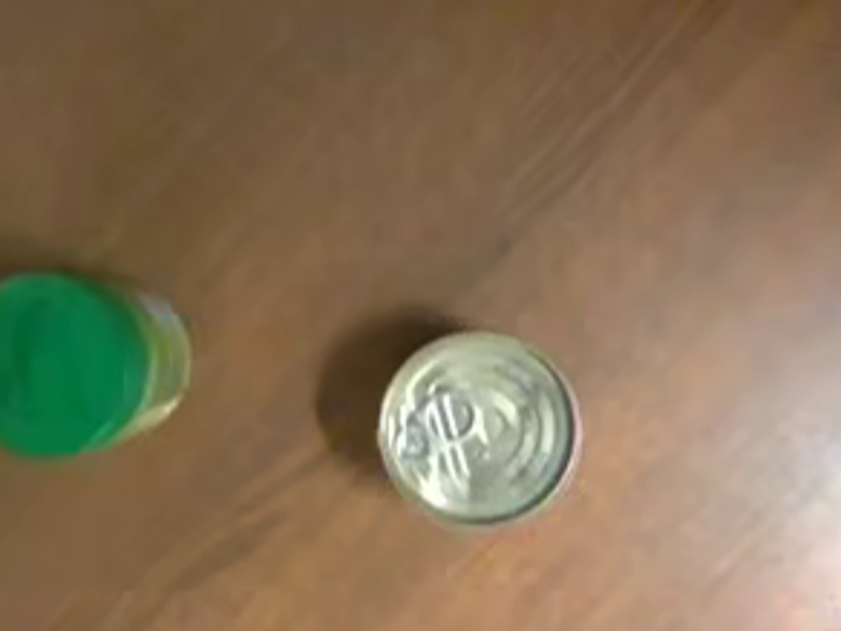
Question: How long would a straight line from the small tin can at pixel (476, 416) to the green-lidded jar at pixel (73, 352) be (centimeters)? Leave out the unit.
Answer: 15.3

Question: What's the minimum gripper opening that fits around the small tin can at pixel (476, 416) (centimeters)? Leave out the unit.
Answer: 7.4

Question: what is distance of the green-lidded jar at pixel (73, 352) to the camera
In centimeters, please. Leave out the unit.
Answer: 32.8

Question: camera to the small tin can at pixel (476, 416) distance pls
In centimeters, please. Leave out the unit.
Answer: 36.1

